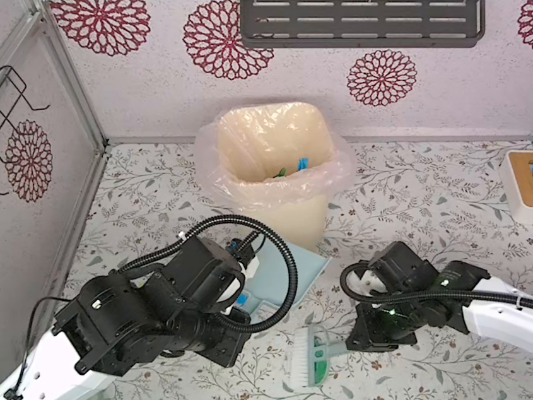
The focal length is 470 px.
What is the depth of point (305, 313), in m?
0.938
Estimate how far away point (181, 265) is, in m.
0.480
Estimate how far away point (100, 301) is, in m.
0.429
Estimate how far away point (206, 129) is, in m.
0.909
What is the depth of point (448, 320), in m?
0.592
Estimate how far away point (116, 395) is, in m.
0.836
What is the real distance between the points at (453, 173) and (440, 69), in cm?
25.8
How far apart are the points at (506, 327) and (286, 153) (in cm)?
55.1
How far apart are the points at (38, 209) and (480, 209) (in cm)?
98.8
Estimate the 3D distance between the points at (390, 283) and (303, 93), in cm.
63.4
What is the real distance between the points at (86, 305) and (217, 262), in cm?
12.7
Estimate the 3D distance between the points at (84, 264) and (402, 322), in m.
0.689
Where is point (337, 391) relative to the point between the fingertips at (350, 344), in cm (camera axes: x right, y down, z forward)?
-1.8, 9.8, 4.2
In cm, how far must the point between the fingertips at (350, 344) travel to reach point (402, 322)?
14.9
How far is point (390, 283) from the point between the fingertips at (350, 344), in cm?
18.8
